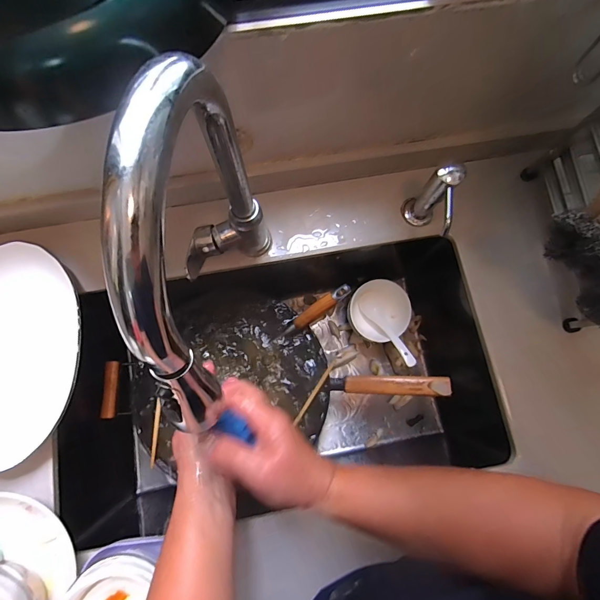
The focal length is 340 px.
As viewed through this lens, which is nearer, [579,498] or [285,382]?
[579,498]

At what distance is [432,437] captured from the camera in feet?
2.259

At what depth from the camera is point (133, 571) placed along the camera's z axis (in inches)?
14.31

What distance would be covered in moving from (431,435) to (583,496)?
420 mm

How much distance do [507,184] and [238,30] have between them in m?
0.472

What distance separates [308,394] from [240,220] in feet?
1.090

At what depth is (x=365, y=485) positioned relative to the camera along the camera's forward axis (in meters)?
0.325

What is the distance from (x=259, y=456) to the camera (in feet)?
1.024

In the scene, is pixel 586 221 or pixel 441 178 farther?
pixel 441 178

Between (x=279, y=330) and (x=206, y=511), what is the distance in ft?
1.086

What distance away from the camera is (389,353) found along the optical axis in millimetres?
721

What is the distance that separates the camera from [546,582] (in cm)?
26.2

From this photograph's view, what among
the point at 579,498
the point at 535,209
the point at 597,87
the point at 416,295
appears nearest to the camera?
the point at 579,498

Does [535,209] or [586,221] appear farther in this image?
[535,209]

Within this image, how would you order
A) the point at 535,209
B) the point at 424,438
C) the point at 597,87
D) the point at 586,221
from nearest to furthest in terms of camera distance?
the point at 586,221 → the point at 597,87 → the point at 535,209 → the point at 424,438

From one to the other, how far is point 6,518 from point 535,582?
0.577m

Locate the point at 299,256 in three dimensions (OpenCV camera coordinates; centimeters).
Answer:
(-0.1, -6.7, 53.4)

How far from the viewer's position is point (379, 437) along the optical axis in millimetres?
684

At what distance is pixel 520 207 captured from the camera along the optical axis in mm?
547

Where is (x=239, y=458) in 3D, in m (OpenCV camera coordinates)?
(-0.054, 0.143, 0.310)

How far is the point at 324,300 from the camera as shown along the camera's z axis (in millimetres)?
595

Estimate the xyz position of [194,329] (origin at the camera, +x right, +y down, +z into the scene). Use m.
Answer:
(-0.198, 0.055, 0.641)

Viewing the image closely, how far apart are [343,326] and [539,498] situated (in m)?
0.473
